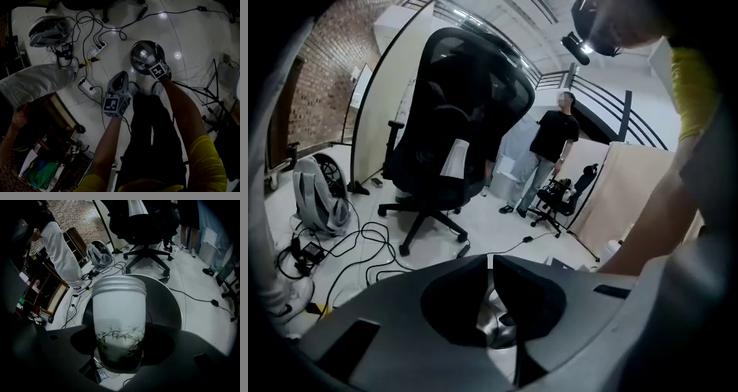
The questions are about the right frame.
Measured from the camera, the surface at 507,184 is 1.88m away.
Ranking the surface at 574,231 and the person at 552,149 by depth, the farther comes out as the surface at 574,231.
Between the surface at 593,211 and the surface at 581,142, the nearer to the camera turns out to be the surface at 593,211.
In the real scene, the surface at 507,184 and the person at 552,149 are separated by 0.88m, point to point.
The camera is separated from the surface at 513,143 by 2.16m.
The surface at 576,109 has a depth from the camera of 2.06m.
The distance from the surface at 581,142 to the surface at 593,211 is 1.34m.
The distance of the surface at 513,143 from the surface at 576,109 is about 1.93m.
